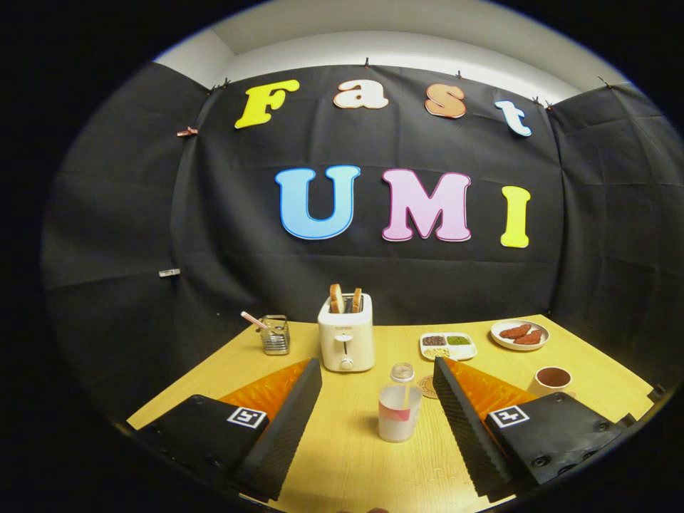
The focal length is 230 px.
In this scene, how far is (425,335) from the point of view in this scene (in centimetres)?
63.4

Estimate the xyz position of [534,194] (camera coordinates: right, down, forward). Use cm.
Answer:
(88.6, -36.1, 78.6)

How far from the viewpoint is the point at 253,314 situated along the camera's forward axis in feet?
2.88

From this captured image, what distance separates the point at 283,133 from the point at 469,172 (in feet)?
2.60

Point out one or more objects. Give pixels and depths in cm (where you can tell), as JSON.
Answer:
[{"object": "bottle", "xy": [399, 406], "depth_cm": 23.5}, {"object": "cup", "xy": [551, 380], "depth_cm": 24.2}, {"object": "coaster", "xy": [427, 387]}, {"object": "table", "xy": [348, 456]}]

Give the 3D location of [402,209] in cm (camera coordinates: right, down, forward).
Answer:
(21.8, -20.2, 82.0)

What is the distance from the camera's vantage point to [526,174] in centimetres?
78.0

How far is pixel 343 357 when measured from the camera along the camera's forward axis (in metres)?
0.48

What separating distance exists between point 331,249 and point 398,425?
68.9 centimetres

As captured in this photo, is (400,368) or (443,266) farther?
(443,266)

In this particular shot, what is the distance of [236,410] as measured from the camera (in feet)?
0.23

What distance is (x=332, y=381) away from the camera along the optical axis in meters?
0.46

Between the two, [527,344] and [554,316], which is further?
[554,316]

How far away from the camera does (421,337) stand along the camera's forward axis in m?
0.63

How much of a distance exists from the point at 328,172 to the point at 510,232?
80.7cm

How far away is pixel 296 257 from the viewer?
2.807 feet

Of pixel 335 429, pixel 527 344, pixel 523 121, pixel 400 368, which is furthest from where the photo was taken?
pixel 523 121

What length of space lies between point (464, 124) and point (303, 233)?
890 mm
